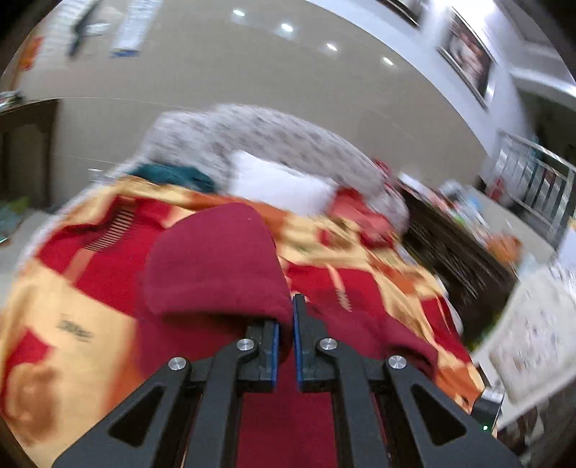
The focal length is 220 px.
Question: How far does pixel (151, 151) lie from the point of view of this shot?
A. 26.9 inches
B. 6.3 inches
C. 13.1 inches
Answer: A.

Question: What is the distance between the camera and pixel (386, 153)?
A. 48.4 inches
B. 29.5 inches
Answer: A.

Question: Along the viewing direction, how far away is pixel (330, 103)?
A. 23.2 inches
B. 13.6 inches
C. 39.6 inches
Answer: C.

